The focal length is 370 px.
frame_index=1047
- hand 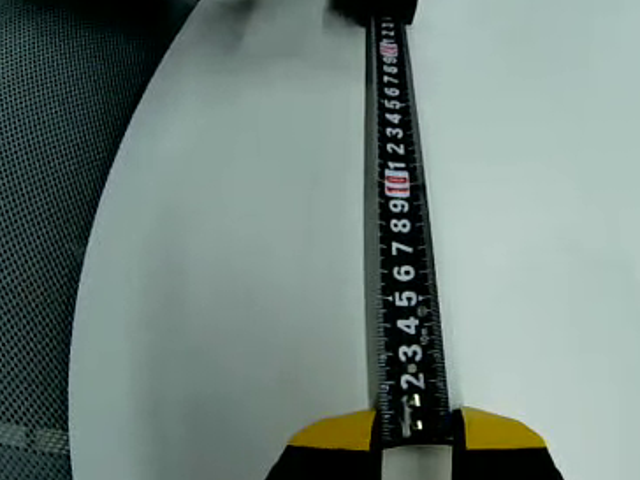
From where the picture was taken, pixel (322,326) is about 14.3 centimeters away.
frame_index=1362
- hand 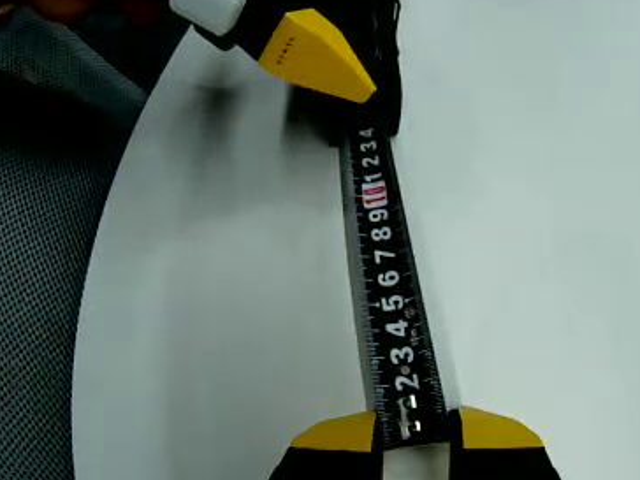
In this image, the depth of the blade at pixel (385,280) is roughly 12.5 centimeters.
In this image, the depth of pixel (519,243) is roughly 13.8 centimeters.
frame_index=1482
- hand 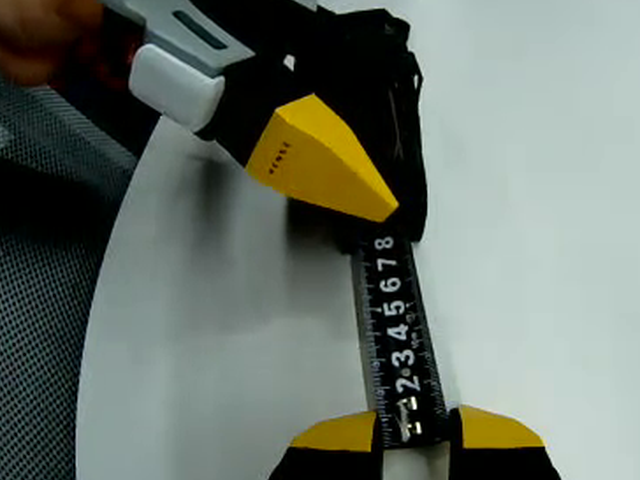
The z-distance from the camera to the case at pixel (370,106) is 14.4 centimeters.
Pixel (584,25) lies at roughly 21.9 centimeters from the camera.
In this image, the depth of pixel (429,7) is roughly 28.5 centimeters.
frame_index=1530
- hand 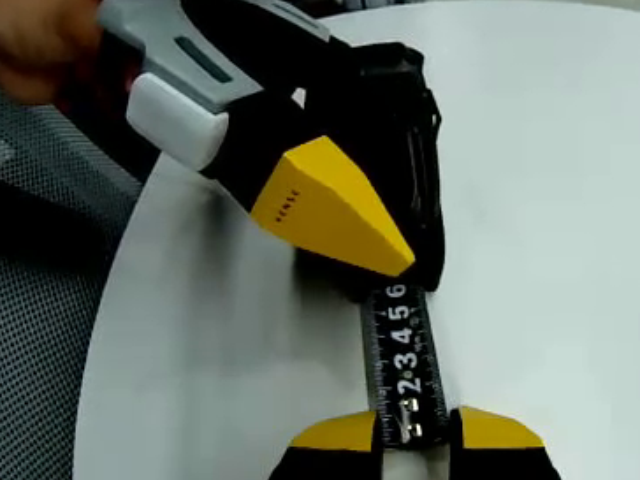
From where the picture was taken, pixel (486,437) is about 8.0 centimeters away.
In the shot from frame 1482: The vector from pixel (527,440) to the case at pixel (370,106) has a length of 13.2 centimeters.
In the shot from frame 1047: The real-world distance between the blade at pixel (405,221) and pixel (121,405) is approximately 15.7 centimeters.
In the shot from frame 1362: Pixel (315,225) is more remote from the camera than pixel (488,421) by 8.3 centimeters.
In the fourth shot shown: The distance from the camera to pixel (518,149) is 18.1 centimeters.
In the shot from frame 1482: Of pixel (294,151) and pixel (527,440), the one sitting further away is pixel (294,151).
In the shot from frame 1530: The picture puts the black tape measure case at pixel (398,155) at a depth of 13.2 centimeters.
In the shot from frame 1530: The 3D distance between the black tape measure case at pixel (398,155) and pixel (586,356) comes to 10.8 centimeters.
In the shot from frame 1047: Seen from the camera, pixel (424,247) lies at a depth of 13.4 centimeters.
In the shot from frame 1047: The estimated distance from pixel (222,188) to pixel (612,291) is 18.6 centimeters.
